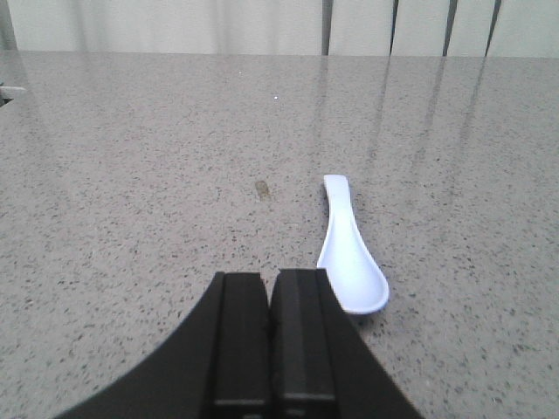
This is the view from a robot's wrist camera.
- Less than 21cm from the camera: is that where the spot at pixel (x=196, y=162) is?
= nope
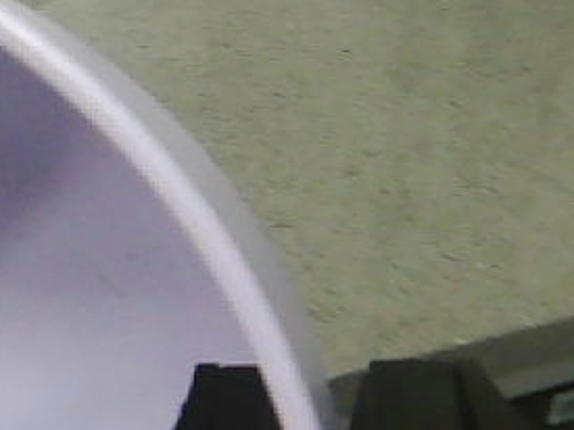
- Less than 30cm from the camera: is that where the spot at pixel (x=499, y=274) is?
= nope
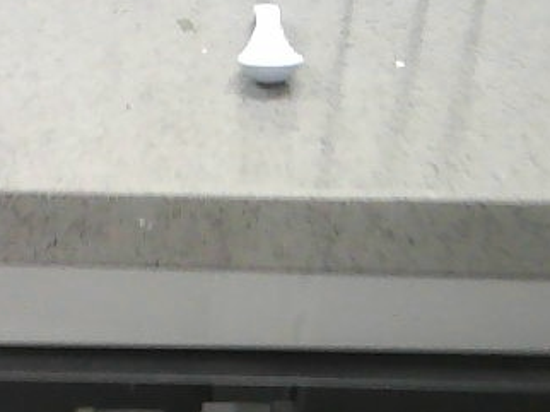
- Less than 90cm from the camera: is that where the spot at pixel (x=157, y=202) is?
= yep
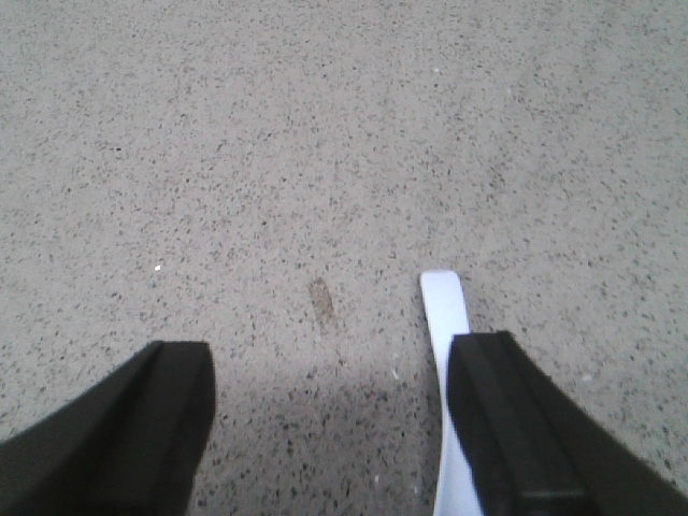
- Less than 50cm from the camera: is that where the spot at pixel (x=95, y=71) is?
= yep
